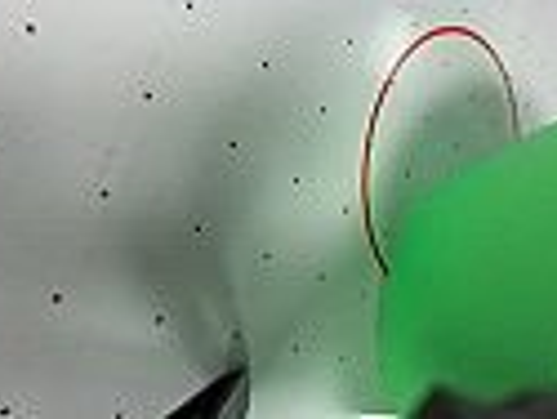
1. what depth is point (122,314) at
approximately 9.9 cm
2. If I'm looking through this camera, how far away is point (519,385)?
approximately 8.0 cm
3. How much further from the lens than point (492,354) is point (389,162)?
approximately 5.8 cm
